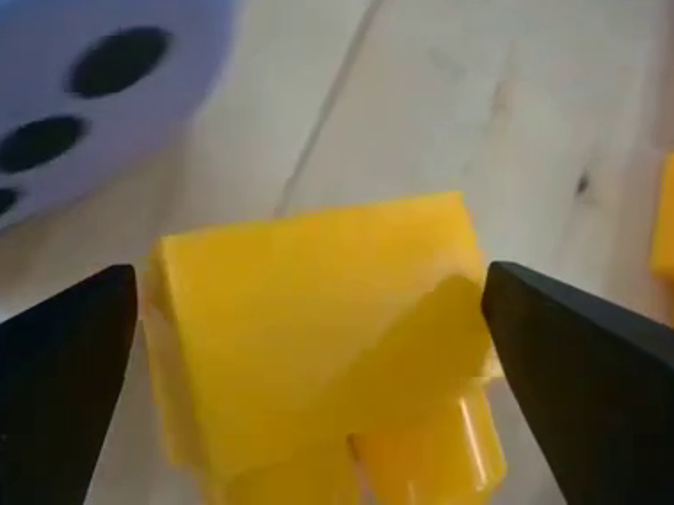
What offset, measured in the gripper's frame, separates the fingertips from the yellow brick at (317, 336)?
0.1 centimetres to the left, 0.1 centimetres down and 1.3 centimetres back in the gripper frame.
